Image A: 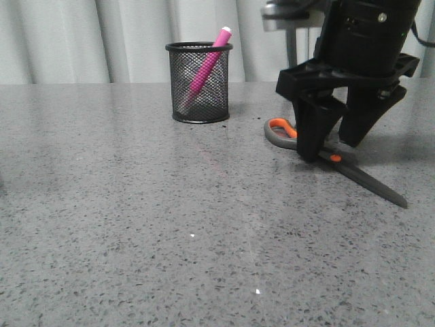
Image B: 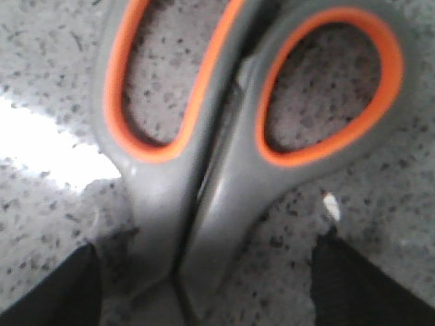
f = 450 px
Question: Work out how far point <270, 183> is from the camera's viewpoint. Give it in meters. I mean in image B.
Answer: 0.117m

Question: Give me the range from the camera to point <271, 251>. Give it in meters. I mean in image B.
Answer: 0.131m

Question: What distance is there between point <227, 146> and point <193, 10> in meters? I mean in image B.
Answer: 0.037m

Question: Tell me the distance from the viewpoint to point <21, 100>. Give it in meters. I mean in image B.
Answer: 0.121m

